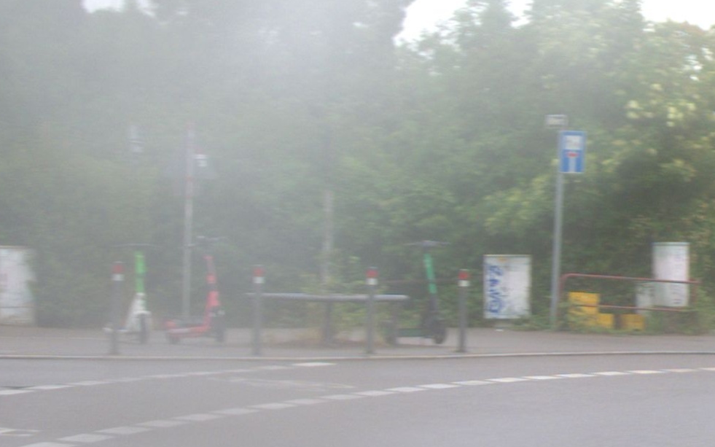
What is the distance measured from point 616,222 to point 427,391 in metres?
17.3

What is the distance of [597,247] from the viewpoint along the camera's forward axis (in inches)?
1565

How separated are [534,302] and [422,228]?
9.70 ft

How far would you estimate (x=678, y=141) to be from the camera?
39.2 m

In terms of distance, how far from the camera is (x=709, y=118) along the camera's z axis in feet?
128

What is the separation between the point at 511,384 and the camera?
24.2 meters

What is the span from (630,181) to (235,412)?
20.7 m

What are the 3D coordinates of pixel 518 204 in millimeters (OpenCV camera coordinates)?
(2599, -301, 40328)

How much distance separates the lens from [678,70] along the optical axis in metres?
39.9

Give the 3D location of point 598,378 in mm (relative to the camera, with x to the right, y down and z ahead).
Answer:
(2483, 1585, 25607)

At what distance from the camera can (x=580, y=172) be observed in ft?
122

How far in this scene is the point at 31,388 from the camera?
20.4 m

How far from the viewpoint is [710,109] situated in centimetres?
3865

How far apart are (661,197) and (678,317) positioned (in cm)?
252

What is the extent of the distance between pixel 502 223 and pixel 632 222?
88.3 inches

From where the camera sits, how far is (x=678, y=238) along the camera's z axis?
39.6m

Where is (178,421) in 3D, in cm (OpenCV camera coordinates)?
(-132, 144, 1840)
